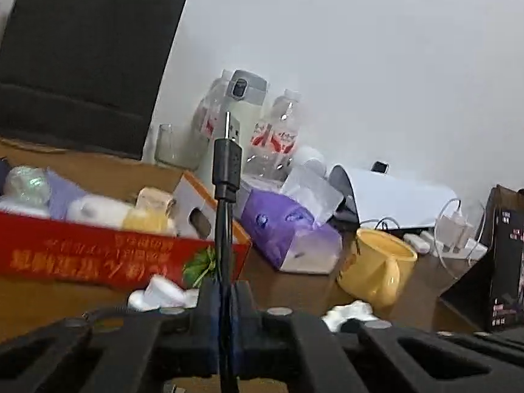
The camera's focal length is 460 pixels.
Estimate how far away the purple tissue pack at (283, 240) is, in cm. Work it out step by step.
Physical size ~ 8.3 cm
Edge pixels: (269, 260), (306, 209)
Size in the image = sqrt((306 - 269)**2 + (260 - 209)**2) = 63 px
Depth = focal length * physical size / size in the image = 460 * 8.3 / 63 = 60.6 cm
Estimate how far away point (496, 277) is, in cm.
57.5
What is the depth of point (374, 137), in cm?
95.8
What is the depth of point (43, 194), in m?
0.485
